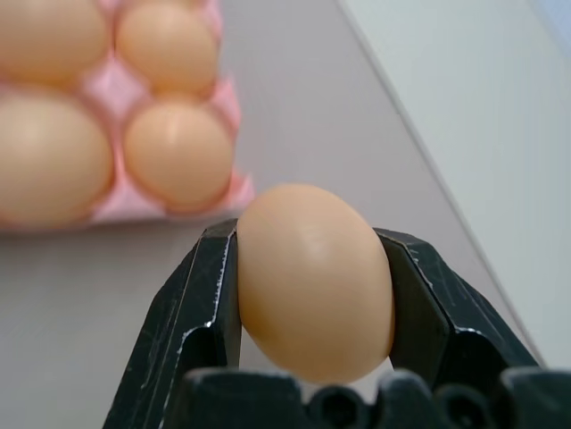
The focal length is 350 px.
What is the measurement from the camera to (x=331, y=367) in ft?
0.244

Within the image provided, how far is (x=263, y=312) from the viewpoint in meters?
0.076

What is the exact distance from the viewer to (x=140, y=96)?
124 millimetres

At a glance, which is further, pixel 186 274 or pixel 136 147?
pixel 136 147

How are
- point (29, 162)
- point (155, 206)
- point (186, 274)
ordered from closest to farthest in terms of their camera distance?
point (186, 274), point (29, 162), point (155, 206)

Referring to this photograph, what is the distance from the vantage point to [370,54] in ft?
0.822

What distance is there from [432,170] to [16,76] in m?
0.215

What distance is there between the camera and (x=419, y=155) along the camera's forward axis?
0.227 meters

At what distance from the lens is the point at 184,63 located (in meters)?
0.127

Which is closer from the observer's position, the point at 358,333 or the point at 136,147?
the point at 358,333

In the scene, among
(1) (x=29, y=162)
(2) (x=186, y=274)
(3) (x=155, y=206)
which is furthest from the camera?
(3) (x=155, y=206)

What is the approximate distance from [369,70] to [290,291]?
21.3 centimetres

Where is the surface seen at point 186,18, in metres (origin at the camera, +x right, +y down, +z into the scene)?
(-0.034, -0.071, 0.127)

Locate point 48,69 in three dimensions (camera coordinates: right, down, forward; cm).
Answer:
(-7.3, -4.5, 10.9)

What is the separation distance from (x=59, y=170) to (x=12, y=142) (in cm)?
1.3

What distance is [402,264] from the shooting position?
74 millimetres

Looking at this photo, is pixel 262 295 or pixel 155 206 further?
pixel 155 206

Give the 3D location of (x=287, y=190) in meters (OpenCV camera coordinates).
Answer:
(0.002, -0.006, 0.090)

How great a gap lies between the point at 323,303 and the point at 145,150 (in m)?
0.074

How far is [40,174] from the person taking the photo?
9.2cm

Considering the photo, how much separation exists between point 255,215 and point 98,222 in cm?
7.5

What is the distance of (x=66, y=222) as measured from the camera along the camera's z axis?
0.339 ft
